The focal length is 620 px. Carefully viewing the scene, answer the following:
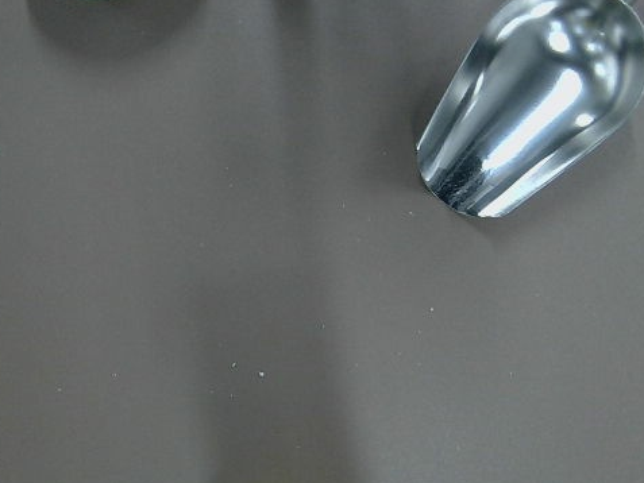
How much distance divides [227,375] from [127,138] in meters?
0.18

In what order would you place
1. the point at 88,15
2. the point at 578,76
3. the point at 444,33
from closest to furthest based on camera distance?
the point at 578,76
the point at 444,33
the point at 88,15

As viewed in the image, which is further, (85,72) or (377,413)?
(85,72)

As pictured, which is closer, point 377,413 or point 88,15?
point 377,413

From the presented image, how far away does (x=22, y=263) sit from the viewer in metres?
0.43

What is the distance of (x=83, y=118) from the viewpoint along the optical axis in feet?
1.42

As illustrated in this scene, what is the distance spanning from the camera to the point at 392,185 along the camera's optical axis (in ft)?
1.34

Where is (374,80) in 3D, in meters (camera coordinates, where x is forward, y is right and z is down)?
(0.413, 0.035, -0.107)

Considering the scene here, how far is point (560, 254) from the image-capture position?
0.39 metres

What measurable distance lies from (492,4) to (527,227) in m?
0.15

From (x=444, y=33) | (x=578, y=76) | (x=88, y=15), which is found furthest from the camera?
(x=88, y=15)

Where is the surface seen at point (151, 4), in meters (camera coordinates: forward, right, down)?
(0.433, -0.120, -0.167)

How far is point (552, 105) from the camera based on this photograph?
0.38 meters

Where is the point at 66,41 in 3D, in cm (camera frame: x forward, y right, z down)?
(43.8, -18.2, -14.3)

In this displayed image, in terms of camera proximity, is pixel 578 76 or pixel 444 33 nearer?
pixel 578 76

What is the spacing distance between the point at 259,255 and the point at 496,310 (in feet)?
0.51

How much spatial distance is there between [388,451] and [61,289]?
245 millimetres

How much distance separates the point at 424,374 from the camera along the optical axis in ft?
1.31

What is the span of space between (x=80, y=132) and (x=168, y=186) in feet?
0.25

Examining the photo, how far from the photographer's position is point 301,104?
16.43 inches

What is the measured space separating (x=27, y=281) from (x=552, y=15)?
0.38 meters

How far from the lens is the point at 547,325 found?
1.288 feet

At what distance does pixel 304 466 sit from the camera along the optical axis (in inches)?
15.89
